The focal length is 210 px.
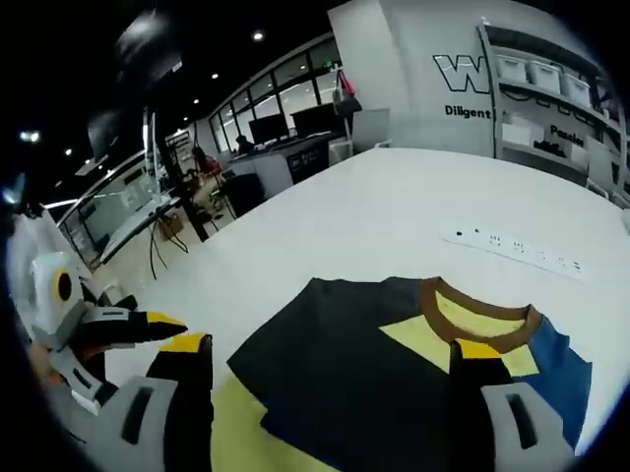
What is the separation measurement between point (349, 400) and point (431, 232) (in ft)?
0.837

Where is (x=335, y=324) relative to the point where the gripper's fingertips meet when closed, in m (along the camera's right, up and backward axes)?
(-0.003, -0.022, -0.064)

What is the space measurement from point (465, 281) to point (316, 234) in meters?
0.242

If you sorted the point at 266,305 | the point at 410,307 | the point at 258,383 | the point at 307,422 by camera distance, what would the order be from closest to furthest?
the point at 307,422 < the point at 258,383 < the point at 410,307 < the point at 266,305

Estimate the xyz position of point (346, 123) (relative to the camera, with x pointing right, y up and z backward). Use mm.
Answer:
(238, 1424, -2108)

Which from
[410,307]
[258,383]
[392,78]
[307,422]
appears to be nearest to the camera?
[307,422]

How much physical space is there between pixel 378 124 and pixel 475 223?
6.369 feet

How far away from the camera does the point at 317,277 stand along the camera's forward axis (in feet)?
0.868

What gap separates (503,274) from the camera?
0.607 feet

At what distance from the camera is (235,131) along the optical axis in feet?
15.002

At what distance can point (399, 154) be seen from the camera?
0.714 m

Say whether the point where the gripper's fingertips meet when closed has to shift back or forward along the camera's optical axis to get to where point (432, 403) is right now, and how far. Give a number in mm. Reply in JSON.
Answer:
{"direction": "back", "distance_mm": 20}

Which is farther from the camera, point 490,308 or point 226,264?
point 226,264

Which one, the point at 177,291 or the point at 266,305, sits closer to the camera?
the point at 266,305

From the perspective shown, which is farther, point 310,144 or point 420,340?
point 310,144

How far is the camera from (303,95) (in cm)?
304.2

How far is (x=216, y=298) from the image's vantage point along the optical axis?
26.9 cm

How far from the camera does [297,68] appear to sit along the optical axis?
8.902ft

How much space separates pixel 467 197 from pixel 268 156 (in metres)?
1.996

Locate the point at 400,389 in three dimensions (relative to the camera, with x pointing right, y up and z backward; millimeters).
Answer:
(57, -112, -125)

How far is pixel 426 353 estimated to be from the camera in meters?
0.145

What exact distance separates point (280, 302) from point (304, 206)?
271 mm

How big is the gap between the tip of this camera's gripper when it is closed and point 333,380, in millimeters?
57

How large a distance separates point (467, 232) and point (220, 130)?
6.457 metres

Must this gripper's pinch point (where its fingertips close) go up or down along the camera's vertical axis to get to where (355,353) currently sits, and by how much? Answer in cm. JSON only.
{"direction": "down", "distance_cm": 3.9}

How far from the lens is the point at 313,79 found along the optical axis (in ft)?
8.869

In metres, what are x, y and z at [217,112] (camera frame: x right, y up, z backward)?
(-3.170, 3.863, -4.483)
